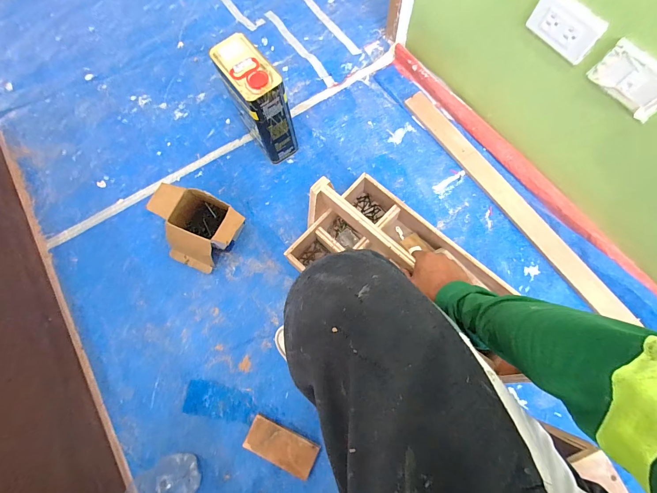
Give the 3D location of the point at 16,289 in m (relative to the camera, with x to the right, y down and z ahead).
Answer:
(-0.659, 0.091, 0.665)

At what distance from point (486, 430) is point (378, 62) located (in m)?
0.935

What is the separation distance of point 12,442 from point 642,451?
81.3cm

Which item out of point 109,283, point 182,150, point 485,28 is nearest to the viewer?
point 485,28

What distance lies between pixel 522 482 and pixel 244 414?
56.6 centimetres

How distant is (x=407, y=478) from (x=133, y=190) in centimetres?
90.3

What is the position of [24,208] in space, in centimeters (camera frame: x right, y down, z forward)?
(-78.1, -9.8, 80.8)

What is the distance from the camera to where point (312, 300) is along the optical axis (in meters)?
0.252

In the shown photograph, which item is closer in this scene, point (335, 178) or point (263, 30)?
point (335, 178)

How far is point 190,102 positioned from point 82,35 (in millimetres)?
430

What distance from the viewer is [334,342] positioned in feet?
0.778

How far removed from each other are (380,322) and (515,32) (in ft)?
2.326

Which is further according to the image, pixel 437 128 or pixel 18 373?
pixel 437 128

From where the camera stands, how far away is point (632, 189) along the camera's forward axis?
2.147 ft

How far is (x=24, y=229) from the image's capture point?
2.536 ft

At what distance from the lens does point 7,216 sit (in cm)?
75.8

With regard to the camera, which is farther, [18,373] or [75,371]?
[75,371]

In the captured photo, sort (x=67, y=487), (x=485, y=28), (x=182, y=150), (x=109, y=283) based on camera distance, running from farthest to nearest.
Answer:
1. (x=182, y=150)
2. (x=109, y=283)
3. (x=485, y=28)
4. (x=67, y=487)

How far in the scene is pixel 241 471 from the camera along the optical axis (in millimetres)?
656

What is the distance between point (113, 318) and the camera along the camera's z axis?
0.748 metres

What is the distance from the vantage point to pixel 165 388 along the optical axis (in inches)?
27.74

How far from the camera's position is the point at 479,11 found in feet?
2.167

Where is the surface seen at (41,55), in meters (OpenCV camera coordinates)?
(-0.863, -0.575, 0.947)
